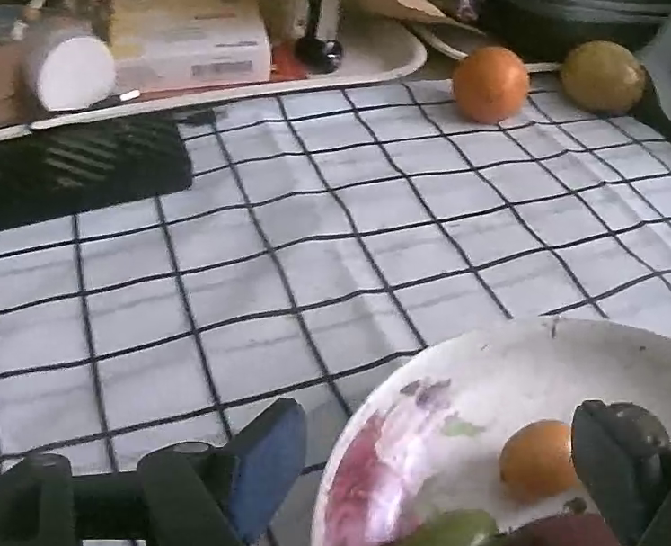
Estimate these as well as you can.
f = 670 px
Depth-wise, the spot at (407, 42) or the spot at (467, 228): which comes first?
The spot at (467, 228)

Depth-wise, the spot at (133, 245) or the spot at (92, 87): which comes first?
The spot at (133, 245)

Is the spot at (48, 176) less than 44 centimeters away from where the picture was taken? Return a boolean.
True

Distance of the spot at (387, 281) from the lens? Round it.
About 32 centimeters

